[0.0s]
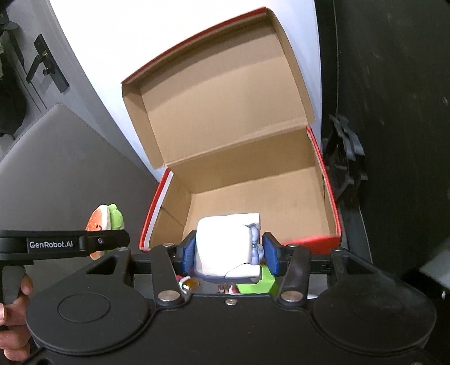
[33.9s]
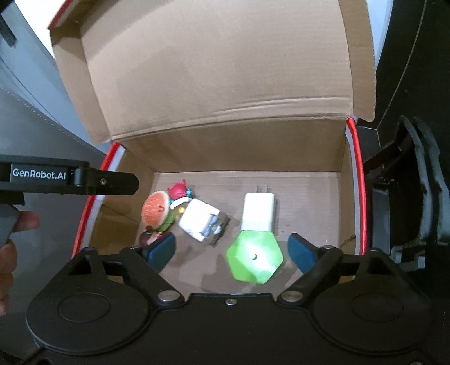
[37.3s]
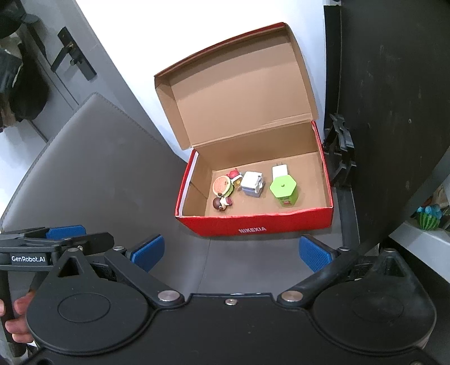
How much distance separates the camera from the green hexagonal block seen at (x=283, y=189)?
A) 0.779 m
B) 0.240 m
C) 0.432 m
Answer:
C
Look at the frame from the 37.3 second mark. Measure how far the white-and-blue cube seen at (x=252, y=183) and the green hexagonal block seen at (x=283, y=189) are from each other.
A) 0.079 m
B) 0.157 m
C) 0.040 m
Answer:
A
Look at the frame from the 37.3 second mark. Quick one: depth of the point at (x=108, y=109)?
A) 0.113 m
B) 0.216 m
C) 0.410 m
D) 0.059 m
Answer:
C
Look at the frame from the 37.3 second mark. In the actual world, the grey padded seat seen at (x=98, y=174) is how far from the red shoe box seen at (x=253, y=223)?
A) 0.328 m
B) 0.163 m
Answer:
A
